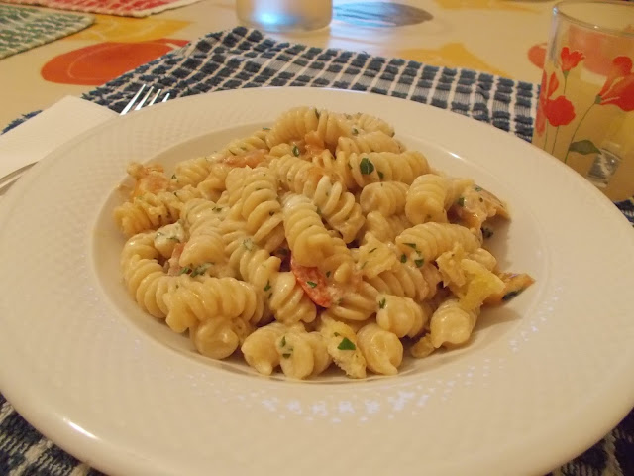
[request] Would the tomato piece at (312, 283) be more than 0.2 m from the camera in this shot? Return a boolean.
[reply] True
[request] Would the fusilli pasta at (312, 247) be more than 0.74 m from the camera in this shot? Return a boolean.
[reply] False
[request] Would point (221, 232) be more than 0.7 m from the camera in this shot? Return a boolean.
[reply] False
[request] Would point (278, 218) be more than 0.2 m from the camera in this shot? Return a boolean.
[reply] True
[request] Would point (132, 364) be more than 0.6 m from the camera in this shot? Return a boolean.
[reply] False
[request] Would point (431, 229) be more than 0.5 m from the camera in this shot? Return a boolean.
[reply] False
